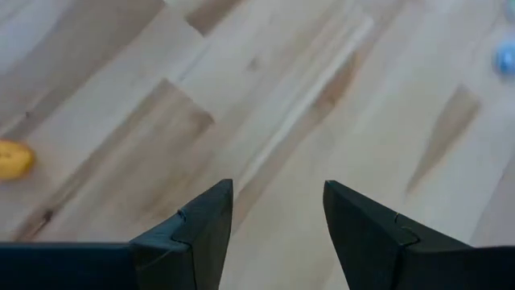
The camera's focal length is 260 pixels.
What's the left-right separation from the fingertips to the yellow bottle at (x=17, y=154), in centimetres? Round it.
left 15 centimetres
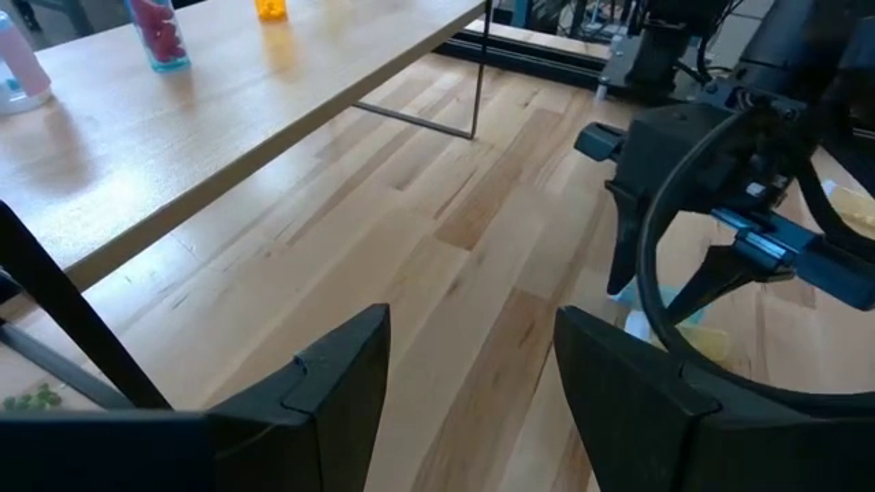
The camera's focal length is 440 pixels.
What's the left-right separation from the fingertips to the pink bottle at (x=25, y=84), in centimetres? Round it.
left 22 centimetres
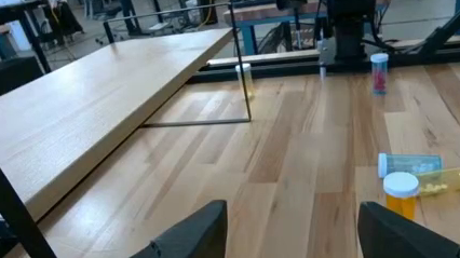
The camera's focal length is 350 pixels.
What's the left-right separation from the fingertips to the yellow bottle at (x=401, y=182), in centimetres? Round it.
right 9 centimetres
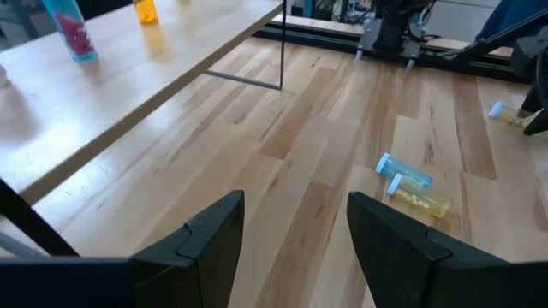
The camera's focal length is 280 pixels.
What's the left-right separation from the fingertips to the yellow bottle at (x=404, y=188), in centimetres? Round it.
right 14 centimetres
